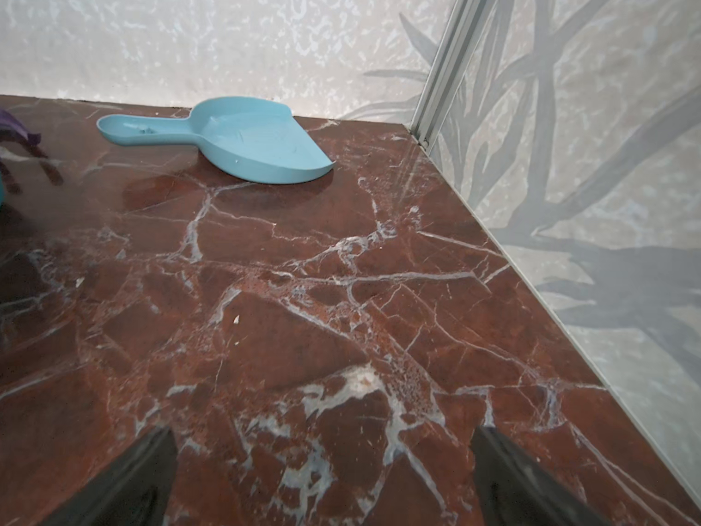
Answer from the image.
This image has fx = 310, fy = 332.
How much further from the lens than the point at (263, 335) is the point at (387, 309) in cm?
3.9 centimeters
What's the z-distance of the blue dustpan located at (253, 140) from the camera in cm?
32.3 centimeters
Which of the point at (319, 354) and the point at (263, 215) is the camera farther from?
the point at (263, 215)
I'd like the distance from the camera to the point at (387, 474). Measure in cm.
16.3 centimeters
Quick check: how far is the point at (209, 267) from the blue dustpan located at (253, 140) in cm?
16.4 centimeters
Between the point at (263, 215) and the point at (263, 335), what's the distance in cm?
11.1 centimeters
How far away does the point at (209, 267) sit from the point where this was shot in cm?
21.6 centimeters
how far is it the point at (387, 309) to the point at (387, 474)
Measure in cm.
9.9 centimeters
